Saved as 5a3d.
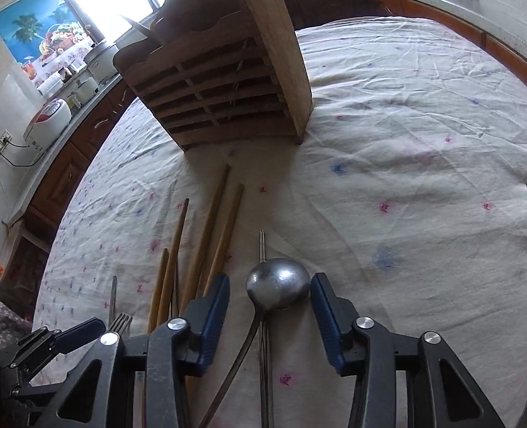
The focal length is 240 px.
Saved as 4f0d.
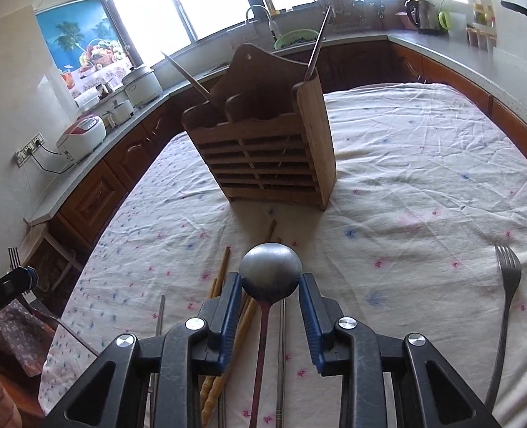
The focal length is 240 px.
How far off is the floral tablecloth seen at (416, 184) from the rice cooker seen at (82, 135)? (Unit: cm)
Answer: 142.5
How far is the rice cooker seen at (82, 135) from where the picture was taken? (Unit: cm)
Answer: 95.4
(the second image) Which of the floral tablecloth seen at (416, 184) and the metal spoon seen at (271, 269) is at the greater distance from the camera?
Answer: floral tablecloth
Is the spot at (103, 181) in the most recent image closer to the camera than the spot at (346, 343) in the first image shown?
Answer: No.
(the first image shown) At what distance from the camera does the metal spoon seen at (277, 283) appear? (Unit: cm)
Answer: 11.8
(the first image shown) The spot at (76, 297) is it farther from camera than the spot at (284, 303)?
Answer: Yes.
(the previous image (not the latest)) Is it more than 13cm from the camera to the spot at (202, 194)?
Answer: Yes.
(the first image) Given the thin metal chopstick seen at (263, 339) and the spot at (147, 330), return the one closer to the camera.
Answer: thin metal chopstick seen at (263, 339)
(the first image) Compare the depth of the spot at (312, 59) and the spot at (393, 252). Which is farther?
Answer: spot at (312, 59)
